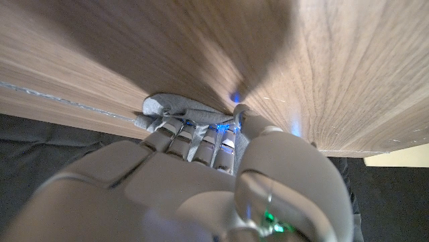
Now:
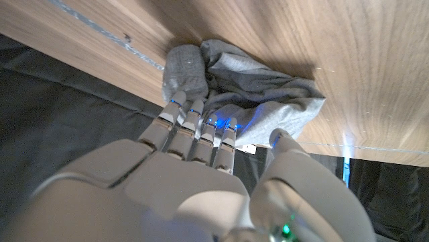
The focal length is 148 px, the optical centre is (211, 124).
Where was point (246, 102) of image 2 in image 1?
hidden
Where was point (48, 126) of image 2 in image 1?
out of view
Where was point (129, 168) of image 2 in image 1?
on the gripper
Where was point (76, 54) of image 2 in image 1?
out of view
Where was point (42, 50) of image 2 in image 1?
out of view
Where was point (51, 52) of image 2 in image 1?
out of view
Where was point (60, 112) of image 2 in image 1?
out of view
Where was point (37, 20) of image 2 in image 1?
out of view
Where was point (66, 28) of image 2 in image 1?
out of view
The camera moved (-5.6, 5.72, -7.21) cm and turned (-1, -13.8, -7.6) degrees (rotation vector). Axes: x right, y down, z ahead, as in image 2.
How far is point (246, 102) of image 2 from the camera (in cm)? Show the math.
In image 1: hidden, so can't triangulate
Estimated depth ≈ 19.7 cm
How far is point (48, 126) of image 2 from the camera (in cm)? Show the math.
In image 1: out of view, so can't triangulate
Estimated depth ≈ 37.4 cm
